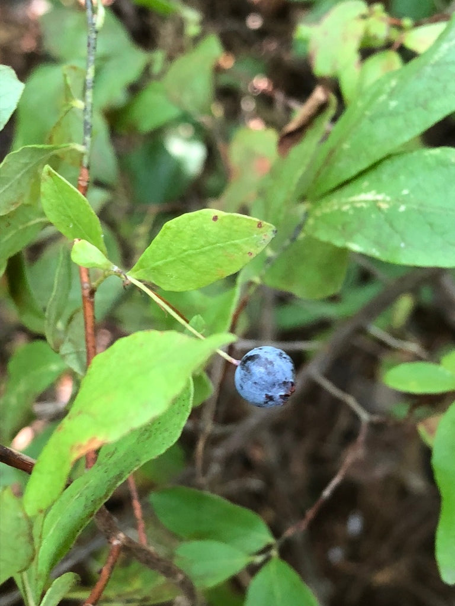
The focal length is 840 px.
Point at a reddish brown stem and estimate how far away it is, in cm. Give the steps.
Pixel: (137, 510)
Edge pixels: (131, 474), (144, 544)
Apparent span = √((144 − 131)² + (544 − 474)²) = 71 px
Actual span ≈ 1.0 cm
Distance = focal length × actual span / apparent span = 840 × 1.0 / 71 = 11.8 cm
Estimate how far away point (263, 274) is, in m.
0.15
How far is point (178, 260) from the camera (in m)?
0.10
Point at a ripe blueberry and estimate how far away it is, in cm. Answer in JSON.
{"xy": [266, 377], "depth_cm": 10.6}
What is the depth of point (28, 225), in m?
0.12
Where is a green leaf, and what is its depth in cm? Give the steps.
Pixel: (117, 401)
Edge pixels: (24, 497), (230, 335)
Apparent span = √((230 − 24)² + (497 − 335)²) = 262 px
Actual span ≈ 2.7 cm
Distance = focal length × actual span / apparent span = 840 × 2.7 / 262 = 8.7 cm
